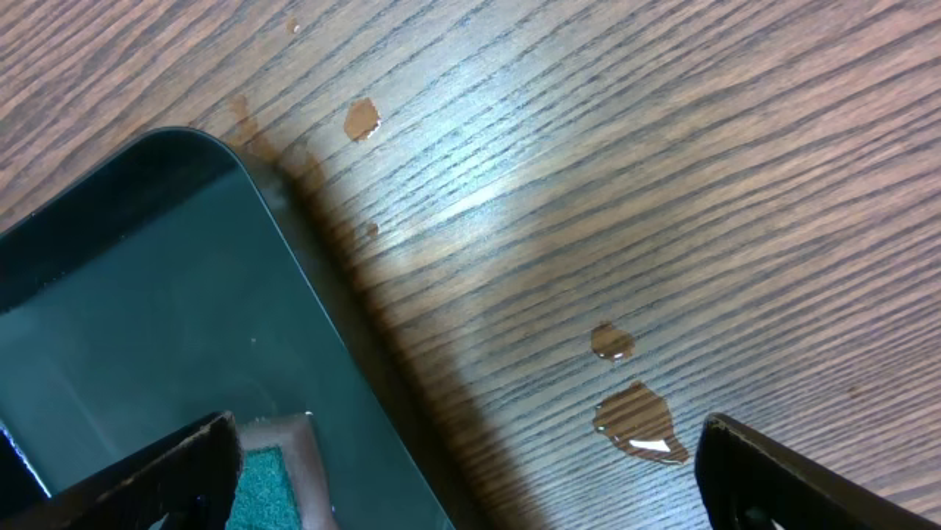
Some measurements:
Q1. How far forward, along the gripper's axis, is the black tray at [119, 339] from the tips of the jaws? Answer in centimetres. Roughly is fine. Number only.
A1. 9

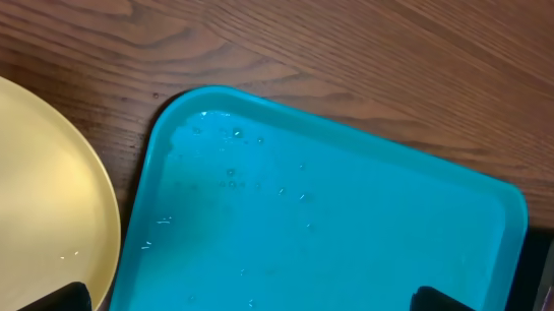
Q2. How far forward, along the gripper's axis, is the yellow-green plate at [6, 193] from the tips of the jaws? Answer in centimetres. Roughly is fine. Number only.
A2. 10

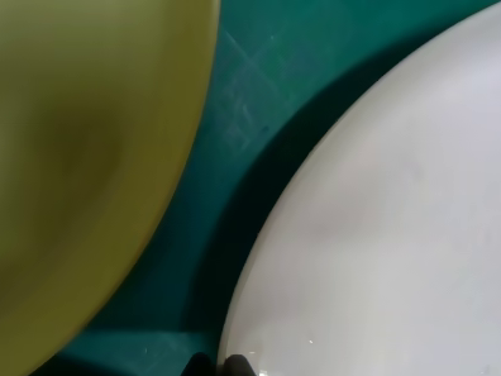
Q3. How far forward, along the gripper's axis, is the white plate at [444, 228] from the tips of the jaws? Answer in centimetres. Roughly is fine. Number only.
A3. 3

